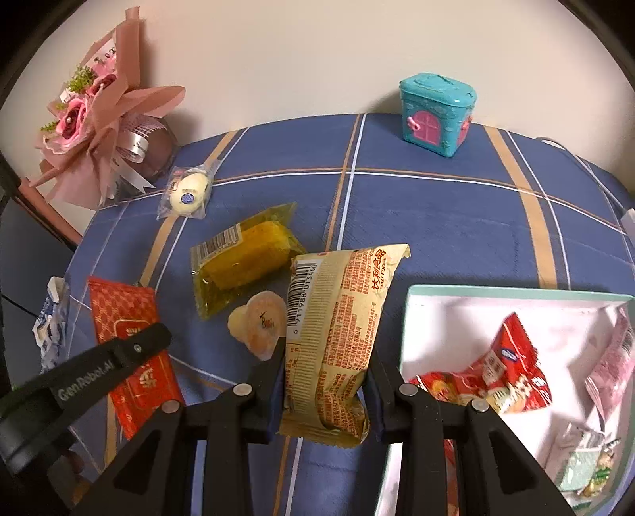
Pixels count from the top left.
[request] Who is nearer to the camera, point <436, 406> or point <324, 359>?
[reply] point <436, 406>
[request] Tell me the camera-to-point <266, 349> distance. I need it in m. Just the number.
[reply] 0.160
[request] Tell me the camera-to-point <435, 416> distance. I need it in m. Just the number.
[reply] 0.061
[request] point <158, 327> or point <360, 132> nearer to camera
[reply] point <158, 327>
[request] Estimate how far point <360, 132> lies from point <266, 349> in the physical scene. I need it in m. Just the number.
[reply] 0.291
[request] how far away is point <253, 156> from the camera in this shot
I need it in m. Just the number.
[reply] 0.305
